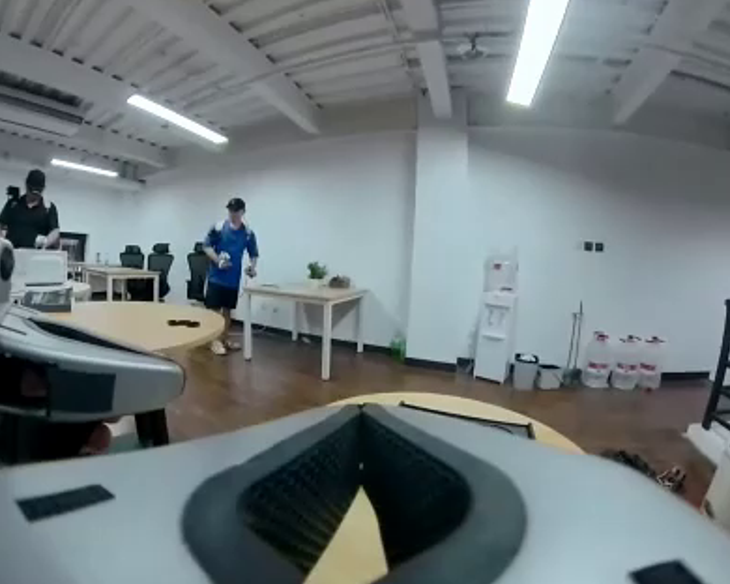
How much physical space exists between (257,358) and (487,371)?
89.39 inches

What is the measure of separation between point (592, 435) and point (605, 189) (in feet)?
7.470

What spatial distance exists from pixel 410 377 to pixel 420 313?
0.638 meters

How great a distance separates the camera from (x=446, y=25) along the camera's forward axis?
1.634 meters

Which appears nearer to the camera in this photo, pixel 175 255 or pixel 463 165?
pixel 463 165

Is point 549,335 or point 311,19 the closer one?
point 311,19

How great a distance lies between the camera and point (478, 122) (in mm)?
2600

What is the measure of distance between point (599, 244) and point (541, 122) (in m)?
1.372

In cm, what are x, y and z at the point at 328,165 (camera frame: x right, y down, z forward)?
(-45.1, -156.8, 328.3)

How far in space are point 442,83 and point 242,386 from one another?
10.129 feet

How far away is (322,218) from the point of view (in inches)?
132.38

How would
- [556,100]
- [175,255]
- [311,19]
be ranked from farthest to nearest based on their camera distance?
[175,255]
[556,100]
[311,19]

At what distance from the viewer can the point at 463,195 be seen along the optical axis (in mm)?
2612

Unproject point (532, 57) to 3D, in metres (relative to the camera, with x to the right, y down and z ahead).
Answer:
(1.078, -1.456, 1.291)

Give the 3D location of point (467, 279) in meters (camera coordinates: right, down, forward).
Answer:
(1.045, -0.117, 2.809)

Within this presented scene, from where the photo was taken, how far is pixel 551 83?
2072mm

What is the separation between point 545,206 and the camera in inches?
98.15

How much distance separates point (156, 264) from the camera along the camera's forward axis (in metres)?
3.976

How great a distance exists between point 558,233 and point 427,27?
2.189m

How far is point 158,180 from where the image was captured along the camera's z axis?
14.895 ft

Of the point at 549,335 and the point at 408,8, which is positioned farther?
the point at 549,335

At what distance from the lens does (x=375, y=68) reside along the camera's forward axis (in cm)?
228.8

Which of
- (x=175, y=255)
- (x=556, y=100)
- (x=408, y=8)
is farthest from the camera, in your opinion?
(x=175, y=255)
